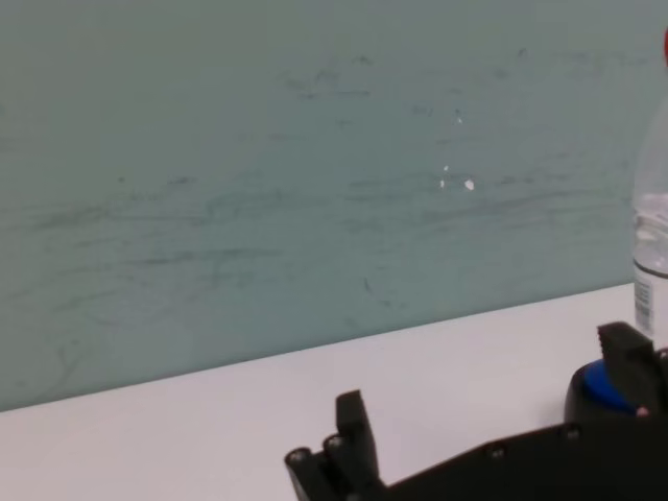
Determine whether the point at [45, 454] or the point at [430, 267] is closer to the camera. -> Of the point at [45, 454] and the point at [430, 267], the shallower in depth is the point at [45, 454].
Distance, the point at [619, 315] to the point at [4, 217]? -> The point at [4, 217] lies at a distance from the point at [619, 315] of about 0.51 m.
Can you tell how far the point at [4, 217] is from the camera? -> The range from the camera to the point at [4, 217] is 0.48 m.
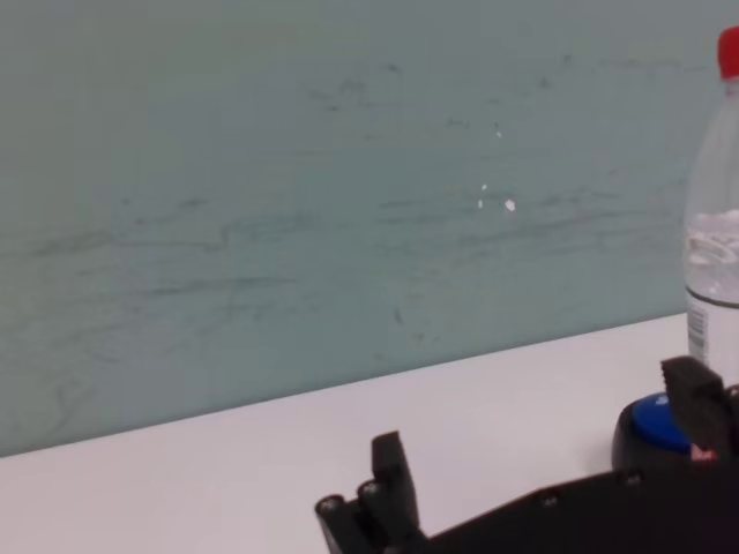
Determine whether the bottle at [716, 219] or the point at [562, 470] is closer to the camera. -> Of the bottle at [716, 219] and the point at [562, 470], the shallower in depth is the bottle at [716, 219].
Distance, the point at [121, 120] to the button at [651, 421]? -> The button at [651, 421] lies at a distance from the point at [121, 120] of about 0.38 m.
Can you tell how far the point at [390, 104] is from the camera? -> The range from the camera to the point at [390, 104] is 0.52 m.
